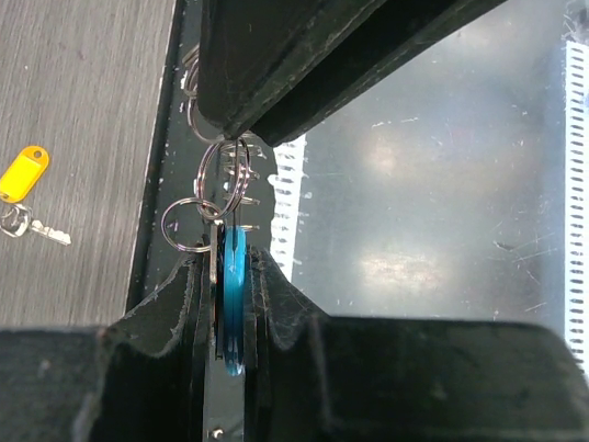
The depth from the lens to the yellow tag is 32.6 cm.
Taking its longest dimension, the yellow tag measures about 4.8 cm.
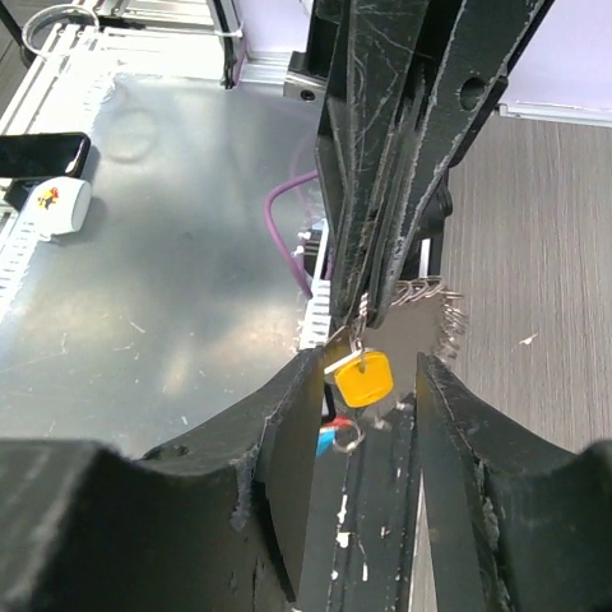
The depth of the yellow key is 18.8 cm.
